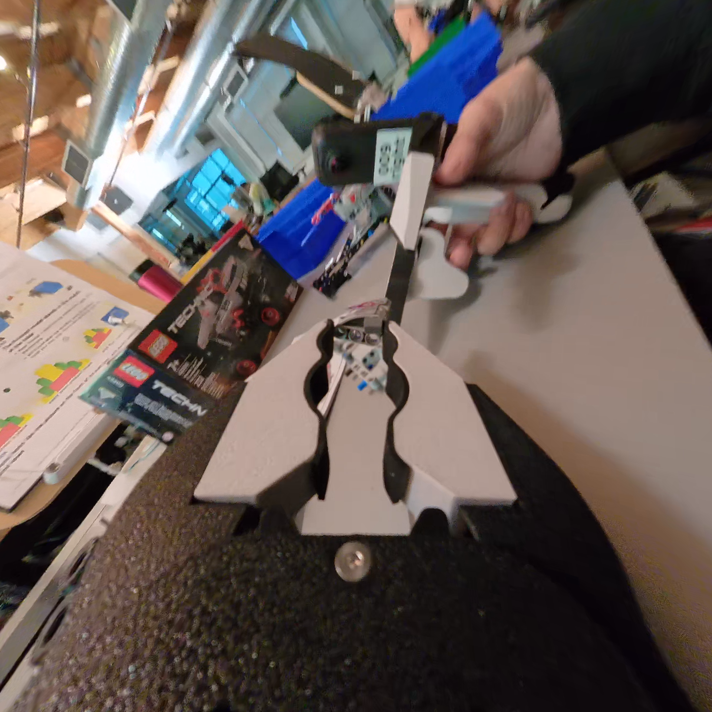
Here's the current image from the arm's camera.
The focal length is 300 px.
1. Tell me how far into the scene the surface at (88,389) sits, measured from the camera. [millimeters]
339
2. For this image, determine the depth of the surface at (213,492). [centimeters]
6.4
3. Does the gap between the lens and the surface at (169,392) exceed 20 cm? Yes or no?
yes
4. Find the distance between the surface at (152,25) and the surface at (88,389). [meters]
4.607
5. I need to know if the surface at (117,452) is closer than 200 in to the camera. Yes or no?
yes
